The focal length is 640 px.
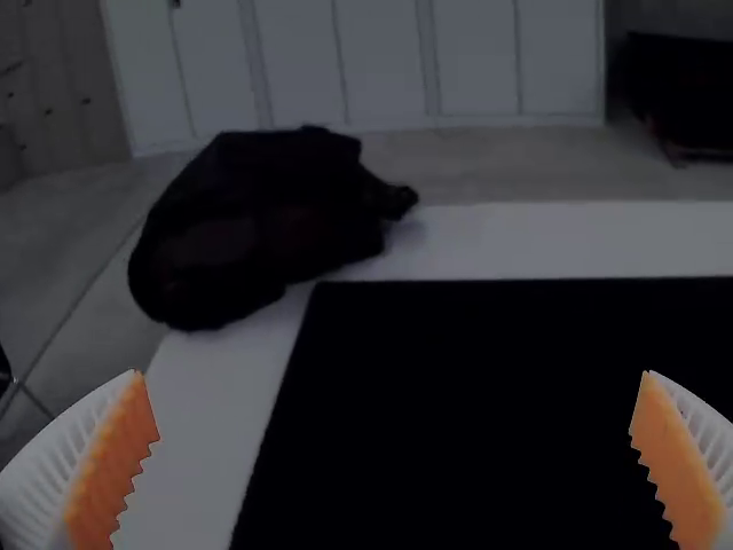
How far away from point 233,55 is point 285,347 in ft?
10.08

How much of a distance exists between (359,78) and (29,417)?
2583mm

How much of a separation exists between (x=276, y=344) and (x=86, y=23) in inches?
140.03

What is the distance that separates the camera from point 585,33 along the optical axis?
3.18 m

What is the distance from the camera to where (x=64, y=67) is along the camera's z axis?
135.35 inches

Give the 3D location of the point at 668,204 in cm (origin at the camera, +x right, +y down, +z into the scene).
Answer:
(50.0, -15.2, 107.3)

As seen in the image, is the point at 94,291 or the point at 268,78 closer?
the point at 94,291

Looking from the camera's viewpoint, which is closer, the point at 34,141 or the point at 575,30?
the point at 575,30

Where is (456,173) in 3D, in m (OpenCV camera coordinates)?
(0.277, -0.552, 3.054)

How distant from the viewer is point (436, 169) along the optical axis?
3.12 m

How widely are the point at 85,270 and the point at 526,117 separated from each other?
2.56 metres

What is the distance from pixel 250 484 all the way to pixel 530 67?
3217mm

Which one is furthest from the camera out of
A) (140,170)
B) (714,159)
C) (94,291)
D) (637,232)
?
(140,170)

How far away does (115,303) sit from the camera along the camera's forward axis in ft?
7.66

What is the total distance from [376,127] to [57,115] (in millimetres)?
2270

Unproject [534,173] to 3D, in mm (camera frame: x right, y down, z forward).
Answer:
(658, -551, 2997)

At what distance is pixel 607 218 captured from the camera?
41.12 inches

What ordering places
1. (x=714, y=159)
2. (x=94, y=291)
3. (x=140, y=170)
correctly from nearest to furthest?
(x=94, y=291)
(x=714, y=159)
(x=140, y=170)

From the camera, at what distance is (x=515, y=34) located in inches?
127.31

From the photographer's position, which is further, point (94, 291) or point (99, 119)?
point (99, 119)

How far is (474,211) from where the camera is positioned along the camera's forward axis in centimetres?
110.3

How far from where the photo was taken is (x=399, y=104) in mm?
3556

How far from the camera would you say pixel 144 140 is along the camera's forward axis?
3.74 metres
